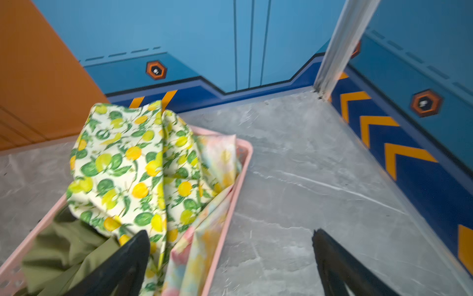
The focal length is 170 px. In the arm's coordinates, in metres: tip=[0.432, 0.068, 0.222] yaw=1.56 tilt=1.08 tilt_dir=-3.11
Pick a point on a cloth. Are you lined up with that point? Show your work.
Cloth: at (69, 250)
Where the gripper would land if it went straight down: (238, 258)
Offset right in the image ≈ -0.211 m
Offset up in the image ≈ 0.005 m
Image right, in the arm's axes = (cos(yaw), sin(yaw)) = (cos(1.56), sin(1.56)) = (0.011, 1.000)
Image up, in the arm's axes = (-sin(yaw), cos(yaw)) = (-1.000, 0.011)
Move = offset right * image right + offset up * image up = -0.211 * (0.011, 1.000) + 0.005 * (-1.000, 0.011) = (-0.007, -0.211) m
New position = tip + move = (0.432, 0.068) + (-0.007, -0.211) = (0.425, -0.143) m
Length of the move = sqrt((-0.007)^2 + (-0.211)^2) = 0.211 m
Lined up (within 0.02 m)? 0.211 >= 0.02, so no
